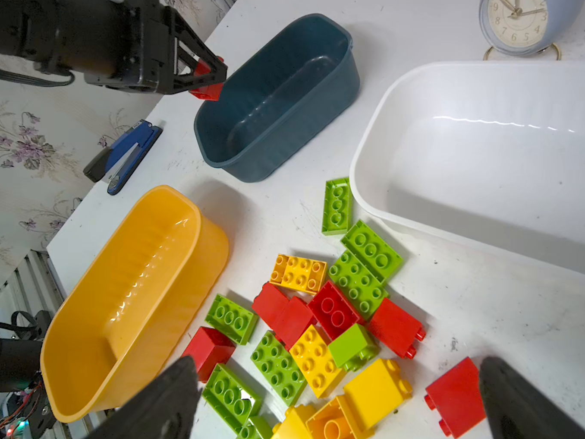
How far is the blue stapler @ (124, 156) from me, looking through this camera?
630 mm from the camera.
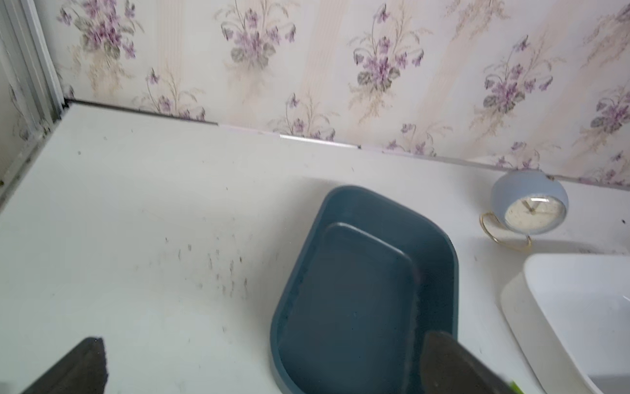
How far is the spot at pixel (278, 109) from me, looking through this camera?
556 mm from the camera.
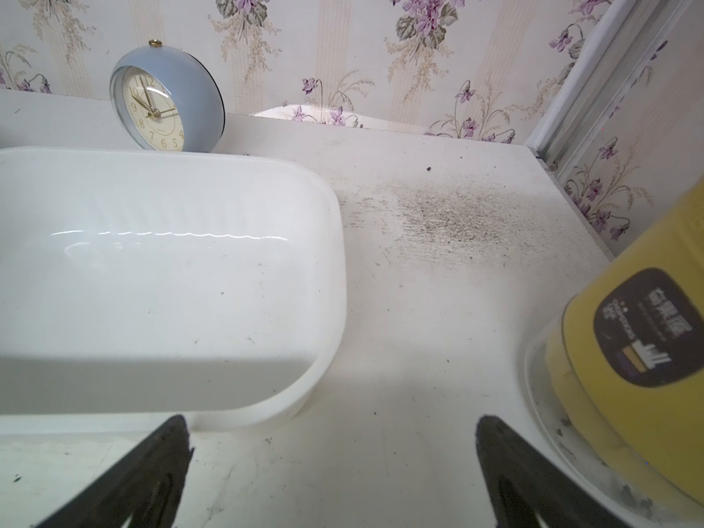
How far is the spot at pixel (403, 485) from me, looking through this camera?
152 mm from the camera.
